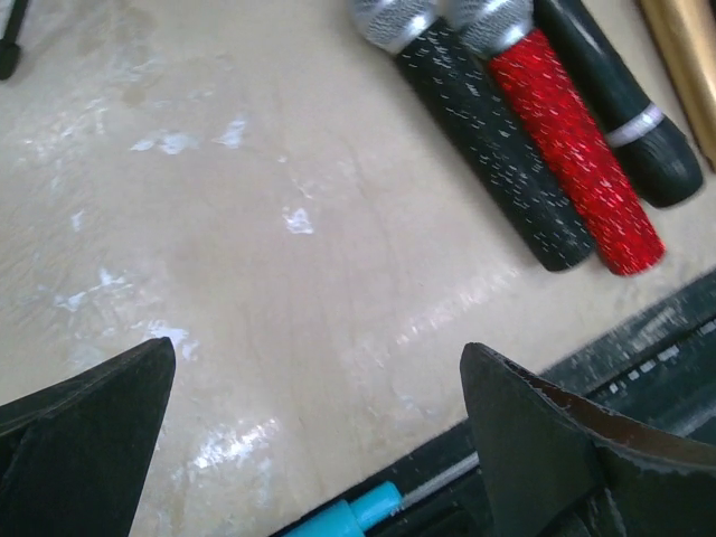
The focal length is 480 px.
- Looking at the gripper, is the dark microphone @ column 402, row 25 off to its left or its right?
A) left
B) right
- B
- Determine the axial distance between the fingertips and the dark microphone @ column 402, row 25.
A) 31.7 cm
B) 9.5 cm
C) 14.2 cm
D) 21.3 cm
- D
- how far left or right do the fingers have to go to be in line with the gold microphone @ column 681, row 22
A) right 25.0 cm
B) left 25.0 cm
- A
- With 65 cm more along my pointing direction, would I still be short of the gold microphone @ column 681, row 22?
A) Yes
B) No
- B
